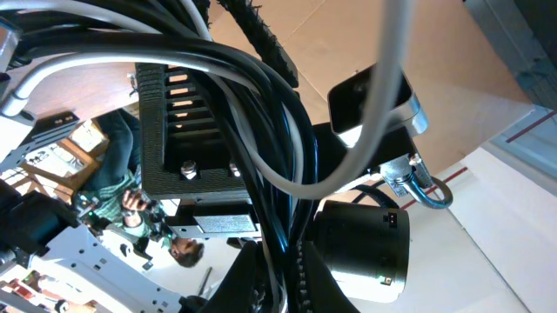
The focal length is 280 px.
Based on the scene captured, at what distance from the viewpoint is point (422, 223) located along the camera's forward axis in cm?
324.6

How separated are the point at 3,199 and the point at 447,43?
3.093 ft

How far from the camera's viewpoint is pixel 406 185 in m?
0.14

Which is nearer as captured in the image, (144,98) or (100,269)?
(144,98)

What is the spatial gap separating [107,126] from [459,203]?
3006 millimetres

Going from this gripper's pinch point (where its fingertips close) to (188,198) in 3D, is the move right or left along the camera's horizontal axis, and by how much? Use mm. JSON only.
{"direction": "left", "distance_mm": 39}

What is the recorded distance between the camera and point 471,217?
2505 millimetres

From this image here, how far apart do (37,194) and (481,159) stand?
7.642 feet

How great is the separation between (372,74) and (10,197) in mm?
472

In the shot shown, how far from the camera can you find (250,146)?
0.10 meters

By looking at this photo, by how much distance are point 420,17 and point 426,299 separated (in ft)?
8.74

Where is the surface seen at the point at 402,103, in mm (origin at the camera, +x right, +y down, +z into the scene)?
(54, -24, 126)

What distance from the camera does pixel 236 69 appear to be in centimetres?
8.9

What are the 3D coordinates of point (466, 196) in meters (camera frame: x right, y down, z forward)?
(1.775, 0.373, 2.674)

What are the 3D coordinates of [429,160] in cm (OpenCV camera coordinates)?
(45.1, 1.1, 85.3)

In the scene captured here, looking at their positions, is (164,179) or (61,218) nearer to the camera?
(164,179)

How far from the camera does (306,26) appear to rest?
75.7 centimetres

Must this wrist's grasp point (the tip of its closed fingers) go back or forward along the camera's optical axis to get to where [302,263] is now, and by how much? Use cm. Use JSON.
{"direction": "back", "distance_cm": 1.8}

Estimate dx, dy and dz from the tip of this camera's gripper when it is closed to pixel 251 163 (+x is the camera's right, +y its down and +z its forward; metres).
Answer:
(-0.009, -0.032, 0.004)

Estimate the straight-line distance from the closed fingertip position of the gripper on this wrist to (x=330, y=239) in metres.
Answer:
0.10

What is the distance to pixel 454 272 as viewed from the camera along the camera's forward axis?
8.075ft

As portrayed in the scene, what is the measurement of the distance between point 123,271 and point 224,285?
0.42 m

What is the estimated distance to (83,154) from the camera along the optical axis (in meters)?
1.69

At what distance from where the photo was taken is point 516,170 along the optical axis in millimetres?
1405

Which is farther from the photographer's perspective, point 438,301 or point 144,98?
point 438,301

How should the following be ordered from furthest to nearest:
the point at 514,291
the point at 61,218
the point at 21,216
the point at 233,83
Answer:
the point at 514,291, the point at 61,218, the point at 21,216, the point at 233,83

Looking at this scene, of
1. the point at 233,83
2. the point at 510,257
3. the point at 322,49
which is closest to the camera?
the point at 233,83
